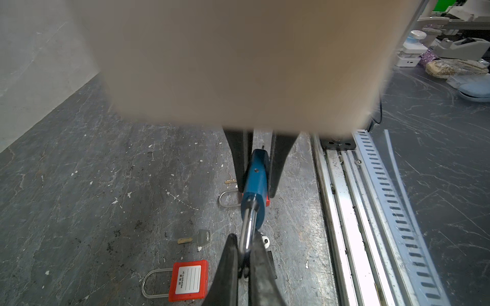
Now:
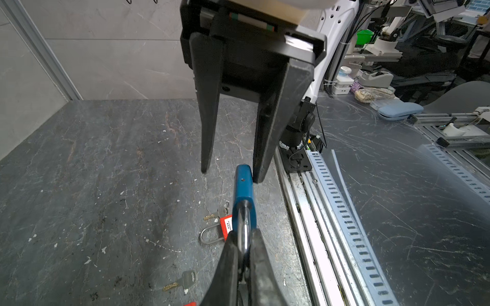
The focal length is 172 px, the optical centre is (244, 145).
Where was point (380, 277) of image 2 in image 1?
[437, 288]
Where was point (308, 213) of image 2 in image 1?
[344, 196]
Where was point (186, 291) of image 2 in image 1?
[199, 248]
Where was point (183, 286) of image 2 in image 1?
[197, 243]
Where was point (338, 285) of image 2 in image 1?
[375, 284]
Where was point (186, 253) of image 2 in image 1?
[203, 212]
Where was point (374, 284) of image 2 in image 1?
[427, 294]
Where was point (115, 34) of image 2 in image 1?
out of view
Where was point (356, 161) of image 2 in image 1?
[418, 146]
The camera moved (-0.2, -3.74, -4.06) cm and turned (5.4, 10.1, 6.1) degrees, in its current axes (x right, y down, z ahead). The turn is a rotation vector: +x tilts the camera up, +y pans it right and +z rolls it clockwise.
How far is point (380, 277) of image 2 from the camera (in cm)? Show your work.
In image 1: (437, 288)
Lens distortion: small, but non-square pixels can throw off triangulation
Depth ≈ 29.5 cm
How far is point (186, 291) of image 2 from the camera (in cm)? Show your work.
In image 1: (199, 248)
Lens distortion: small, but non-square pixels can throw off triangulation
Depth ≈ 27.4 cm
